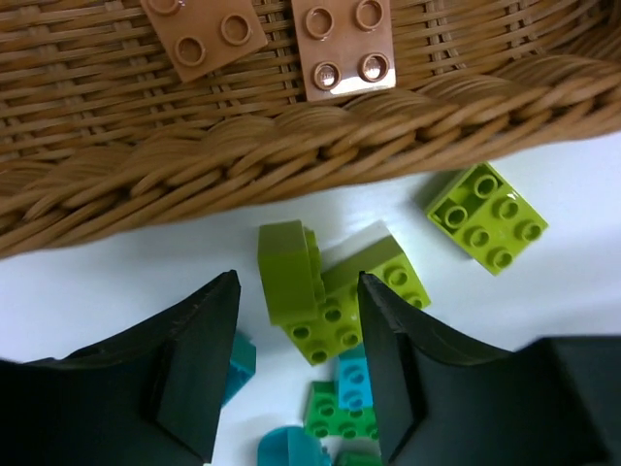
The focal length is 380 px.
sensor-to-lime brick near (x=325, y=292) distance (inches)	6.5
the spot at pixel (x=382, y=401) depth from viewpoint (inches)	4.1
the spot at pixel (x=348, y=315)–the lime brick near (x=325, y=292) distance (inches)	0.6
